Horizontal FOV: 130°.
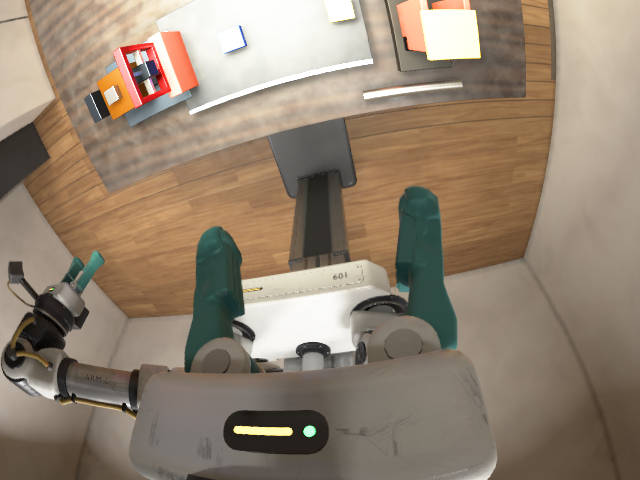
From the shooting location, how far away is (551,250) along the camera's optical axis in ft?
5.846

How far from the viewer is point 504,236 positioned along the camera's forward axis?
210.5 centimetres

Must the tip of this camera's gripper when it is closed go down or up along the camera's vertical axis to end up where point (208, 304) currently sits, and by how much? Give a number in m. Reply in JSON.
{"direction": "down", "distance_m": 0.029}

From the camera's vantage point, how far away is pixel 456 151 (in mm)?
1642

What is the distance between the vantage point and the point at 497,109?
4.684ft

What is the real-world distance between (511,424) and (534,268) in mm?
1444

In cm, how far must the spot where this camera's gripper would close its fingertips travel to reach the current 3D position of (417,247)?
5.0

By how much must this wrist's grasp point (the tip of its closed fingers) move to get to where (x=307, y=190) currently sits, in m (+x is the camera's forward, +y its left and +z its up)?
(1.266, 0.060, 0.240)

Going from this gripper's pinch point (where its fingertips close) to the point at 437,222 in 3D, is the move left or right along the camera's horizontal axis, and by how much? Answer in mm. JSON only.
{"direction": "right", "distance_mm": 44}

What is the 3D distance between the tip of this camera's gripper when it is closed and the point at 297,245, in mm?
960

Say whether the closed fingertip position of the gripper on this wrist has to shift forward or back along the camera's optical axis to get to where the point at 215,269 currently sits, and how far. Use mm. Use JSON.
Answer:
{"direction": "back", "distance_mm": 20}

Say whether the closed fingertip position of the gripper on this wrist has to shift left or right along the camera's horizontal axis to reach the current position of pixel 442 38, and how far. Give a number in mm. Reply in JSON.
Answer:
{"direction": "right", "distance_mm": 177}

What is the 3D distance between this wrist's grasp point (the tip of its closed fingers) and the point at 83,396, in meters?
0.337

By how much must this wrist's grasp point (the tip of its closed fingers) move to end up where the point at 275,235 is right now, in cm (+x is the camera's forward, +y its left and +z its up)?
(197.4, 33.1, 2.7)

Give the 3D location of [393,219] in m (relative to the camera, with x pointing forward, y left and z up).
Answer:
(2.003, -0.535, 0.149)

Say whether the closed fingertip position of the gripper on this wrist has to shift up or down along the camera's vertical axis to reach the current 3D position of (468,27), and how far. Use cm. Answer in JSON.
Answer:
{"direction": "up", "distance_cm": 30.2}

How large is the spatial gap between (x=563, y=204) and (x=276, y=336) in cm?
217.2

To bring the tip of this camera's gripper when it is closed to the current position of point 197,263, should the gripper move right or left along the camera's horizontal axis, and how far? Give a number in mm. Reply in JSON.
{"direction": "left", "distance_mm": 48}

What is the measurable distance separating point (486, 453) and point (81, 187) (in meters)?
2.707

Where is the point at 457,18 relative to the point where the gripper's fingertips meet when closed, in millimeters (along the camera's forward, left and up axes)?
(157, -198, 309)
